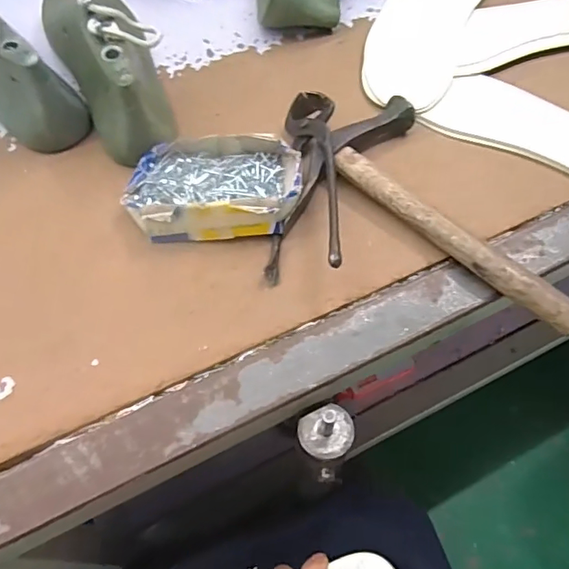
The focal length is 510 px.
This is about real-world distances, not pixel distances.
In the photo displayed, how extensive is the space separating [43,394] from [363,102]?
350mm

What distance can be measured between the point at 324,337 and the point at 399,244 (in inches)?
3.80

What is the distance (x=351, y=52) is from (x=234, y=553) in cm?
49.1

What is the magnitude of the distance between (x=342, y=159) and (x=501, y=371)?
523 millimetres

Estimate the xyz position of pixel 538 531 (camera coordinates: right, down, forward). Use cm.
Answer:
(46.0, 44.6, 91.5)

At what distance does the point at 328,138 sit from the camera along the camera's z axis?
0.394m

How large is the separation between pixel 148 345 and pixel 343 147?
21.5 cm

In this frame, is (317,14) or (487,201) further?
(317,14)

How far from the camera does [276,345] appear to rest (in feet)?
1.121

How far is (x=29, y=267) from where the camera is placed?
36.8 centimetres

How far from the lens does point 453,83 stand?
45.9cm

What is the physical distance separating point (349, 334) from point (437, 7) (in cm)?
38.4

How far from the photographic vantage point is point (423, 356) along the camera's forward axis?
28.74 inches

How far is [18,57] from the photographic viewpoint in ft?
1.239

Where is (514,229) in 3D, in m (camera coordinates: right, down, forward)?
(0.177, -0.042, 0.390)

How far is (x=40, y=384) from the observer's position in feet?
1.065

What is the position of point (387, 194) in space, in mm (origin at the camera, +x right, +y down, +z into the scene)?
(78, -68, 384)

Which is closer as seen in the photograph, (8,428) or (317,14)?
(8,428)

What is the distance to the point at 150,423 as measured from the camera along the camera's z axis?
1.029 ft

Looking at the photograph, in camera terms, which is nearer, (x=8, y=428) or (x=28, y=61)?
(x=8, y=428)

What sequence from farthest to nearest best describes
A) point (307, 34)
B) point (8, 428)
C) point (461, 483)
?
point (461, 483) > point (307, 34) > point (8, 428)

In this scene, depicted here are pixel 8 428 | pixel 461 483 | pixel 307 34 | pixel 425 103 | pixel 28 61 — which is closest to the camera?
pixel 8 428

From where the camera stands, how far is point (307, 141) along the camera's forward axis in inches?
16.52
